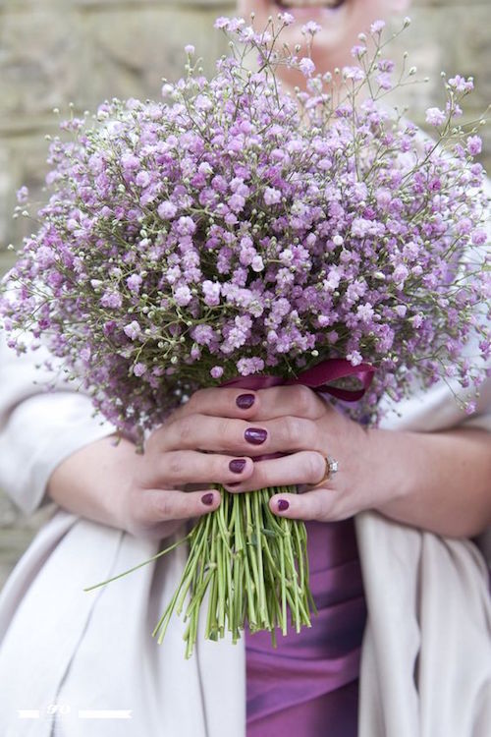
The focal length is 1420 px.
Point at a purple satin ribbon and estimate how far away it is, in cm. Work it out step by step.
Location: (315, 378)
Opposite edges: (221, 384), (372, 376)
Size in the image = sqrt((372 - 221)^2 + (384 - 376)^2) = 151 px
Actual size: about 9.0 cm
Distance = focal length * actual size / size in the image = 1420 * 9.0 / 151 = 84.6 cm
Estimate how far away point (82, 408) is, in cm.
98.6
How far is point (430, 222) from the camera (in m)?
0.809
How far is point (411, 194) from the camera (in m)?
0.819
